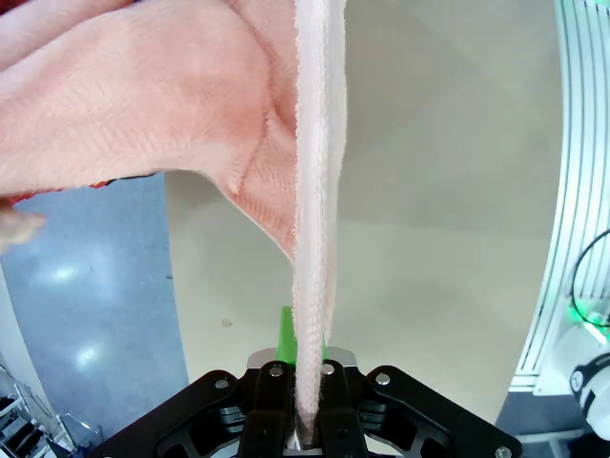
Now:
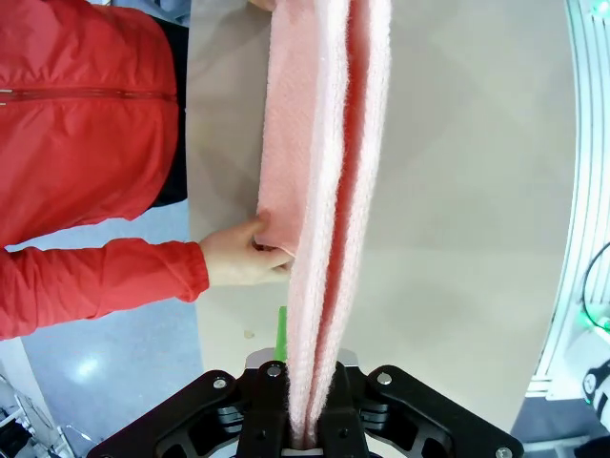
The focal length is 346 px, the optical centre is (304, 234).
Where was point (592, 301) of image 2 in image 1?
[582, 296]
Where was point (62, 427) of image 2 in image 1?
[61, 416]
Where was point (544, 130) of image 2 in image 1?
[527, 116]
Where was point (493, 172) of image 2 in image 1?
[471, 159]
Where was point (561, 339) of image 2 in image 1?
[550, 333]
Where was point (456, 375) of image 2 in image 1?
[435, 368]
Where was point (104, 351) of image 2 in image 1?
[100, 339]
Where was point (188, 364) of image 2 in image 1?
[182, 351]
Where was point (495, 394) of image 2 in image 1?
[476, 388]
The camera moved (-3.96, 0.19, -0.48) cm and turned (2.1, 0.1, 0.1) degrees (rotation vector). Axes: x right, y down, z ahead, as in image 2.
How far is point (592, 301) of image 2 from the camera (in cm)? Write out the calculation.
Match in image 1: (582, 296)
Lens distortion: too large to triangulate
Depth by eye ≈ 52.8 cm
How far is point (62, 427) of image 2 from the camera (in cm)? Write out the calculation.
Match in image 1: (61, 416)
Lens distortion: too large to triangulate
Depth by eye ≈ 254.2 cm
